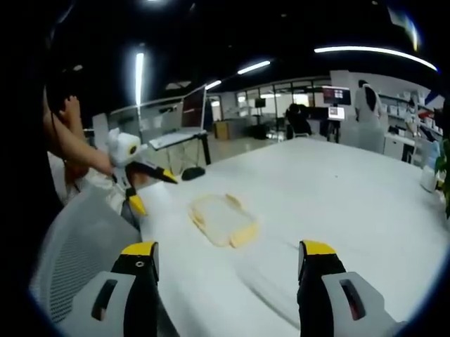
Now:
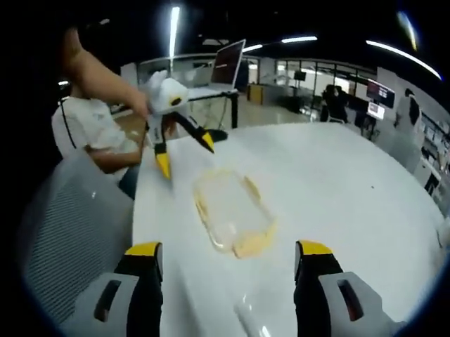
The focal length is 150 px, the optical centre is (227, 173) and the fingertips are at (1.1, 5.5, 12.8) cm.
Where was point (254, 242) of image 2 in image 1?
[243, 236]
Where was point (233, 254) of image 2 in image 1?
[230, 246]
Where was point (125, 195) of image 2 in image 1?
[131, 226]
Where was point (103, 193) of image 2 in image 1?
[114, 223]
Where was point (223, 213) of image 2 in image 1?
[214, 222]
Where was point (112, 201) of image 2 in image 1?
[122, 230]
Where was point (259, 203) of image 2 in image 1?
[241, 210]
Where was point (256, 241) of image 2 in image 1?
[245, 234]
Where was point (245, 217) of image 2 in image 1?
[232, 221]
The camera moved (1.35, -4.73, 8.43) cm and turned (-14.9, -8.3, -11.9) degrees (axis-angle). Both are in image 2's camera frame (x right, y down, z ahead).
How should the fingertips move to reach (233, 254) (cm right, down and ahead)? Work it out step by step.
Match in image 1: (230, 246)
Lens distortion: small
Without the rotation = (230, 246) rotated by (14.9, 8.3, 11.9) degrees = (241, 204)
Parallax in y = 204 - 254 = -50 px
Pixels from centre = 204 - 173 = 31 px
Depth = (focal length × move down - pixels from centre × move ahead) / parallax = (150 × (-4.73) - 31 × 8.43) / (-50) = (-709.5 - 261.33) / (-50) = -970.83 / (-50) = 19.4 cm
Right of the camera ≈ 1.0 cm
Down from the camera ≈ 11.8 cm
Offset = (right, down, depth) - fingertips = (1.0, 11.8, 19.4) - (1.1, 5.5, 12.8) = (-0.1, 6.3, 6.6) cm
If I closed now, would that point be between the fingertips? no
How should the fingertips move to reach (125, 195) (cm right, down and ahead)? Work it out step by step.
Match in image 1: (131, 226)
Lens distortion: too large to triangulate
Depth ≈ 26.1 cm
Right of the camera ≈ -21.6 cm
Down from the camera ≈ 4.8 cm
Offset = (right, down, depth) - fingertips = (-21.6, 4.8, 26.1) - (1.1, 5.5, 12.8) = (-22.7, -0.7, 13.3) cm
If I closed now, would that point be between the fingertips? no
